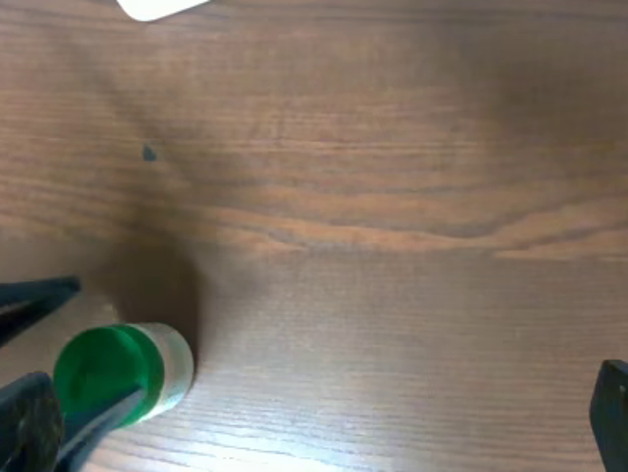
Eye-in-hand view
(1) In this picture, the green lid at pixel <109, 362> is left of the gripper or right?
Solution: Left
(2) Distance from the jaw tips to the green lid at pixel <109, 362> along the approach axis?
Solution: Roughly 18 cm
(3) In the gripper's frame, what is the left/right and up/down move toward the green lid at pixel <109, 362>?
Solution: Left by 13 cm, down by 14 cm
